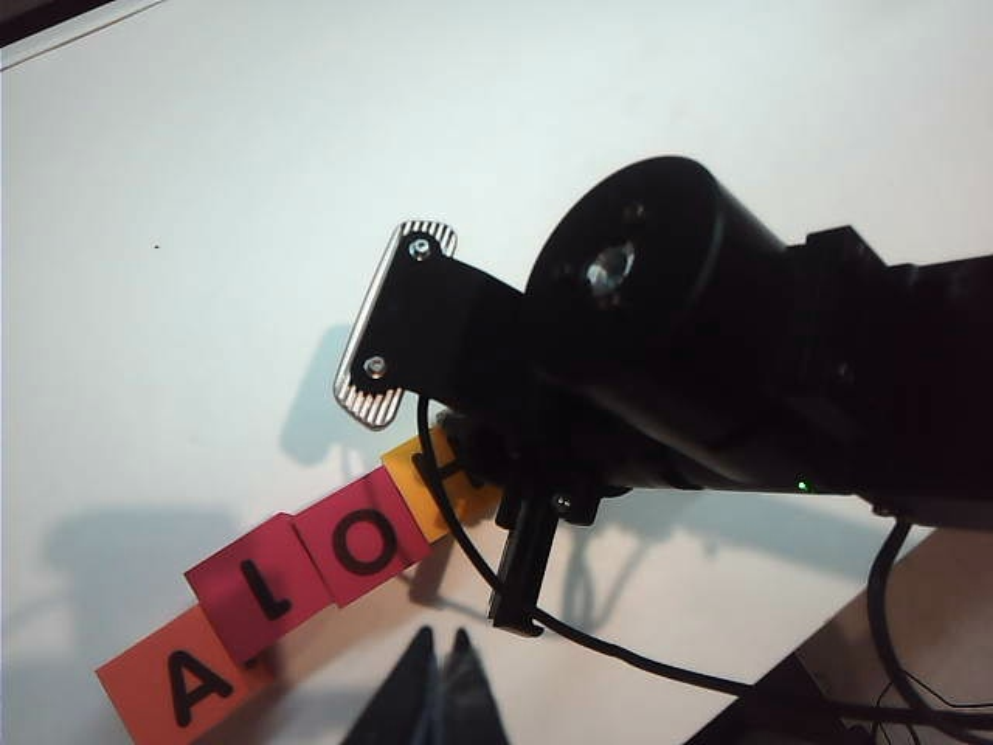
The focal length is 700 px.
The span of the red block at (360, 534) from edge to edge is 5.1 centimetres.
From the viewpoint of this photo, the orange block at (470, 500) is 35.6 centimetres away.
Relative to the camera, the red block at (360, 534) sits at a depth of 34.7 centimetres.
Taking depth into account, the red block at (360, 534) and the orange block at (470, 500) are 5.7 centimetres apart.
